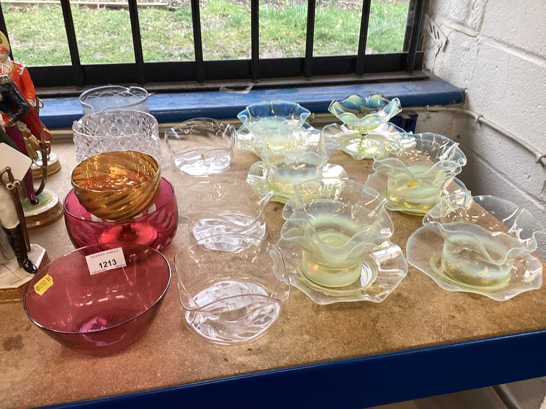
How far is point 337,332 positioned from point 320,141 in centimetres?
54

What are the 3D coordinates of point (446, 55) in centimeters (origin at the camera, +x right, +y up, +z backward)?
(64, 55, -166)

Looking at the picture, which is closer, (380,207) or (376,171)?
(380,207)

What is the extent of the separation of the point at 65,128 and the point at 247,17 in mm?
745

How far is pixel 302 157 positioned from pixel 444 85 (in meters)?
0.89

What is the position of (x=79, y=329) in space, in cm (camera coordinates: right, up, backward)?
(-28, -18, -65)

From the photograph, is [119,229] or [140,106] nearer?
[119,229]

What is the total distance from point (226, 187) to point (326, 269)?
32 cm

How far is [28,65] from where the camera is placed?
5.10ft

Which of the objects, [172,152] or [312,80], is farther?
[312,80]

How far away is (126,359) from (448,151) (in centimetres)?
82

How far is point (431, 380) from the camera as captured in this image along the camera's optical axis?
2.20ft

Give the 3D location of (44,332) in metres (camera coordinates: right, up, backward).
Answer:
(-0.29, -0.16, -0.58)

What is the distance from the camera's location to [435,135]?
3.65 ft

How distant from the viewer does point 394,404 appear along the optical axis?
132 centimetres

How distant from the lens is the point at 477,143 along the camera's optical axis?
1.52 m

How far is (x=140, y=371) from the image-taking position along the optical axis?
1.93ft

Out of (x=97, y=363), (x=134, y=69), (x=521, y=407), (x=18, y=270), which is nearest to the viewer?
(x=97, y=363)

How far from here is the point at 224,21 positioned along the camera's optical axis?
1622 mm

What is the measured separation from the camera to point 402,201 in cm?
94

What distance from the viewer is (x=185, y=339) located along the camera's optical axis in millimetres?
636

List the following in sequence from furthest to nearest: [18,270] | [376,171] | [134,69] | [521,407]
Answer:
[134,69]
[521,407]
[376,171]
[18,270]

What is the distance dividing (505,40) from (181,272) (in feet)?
3.89
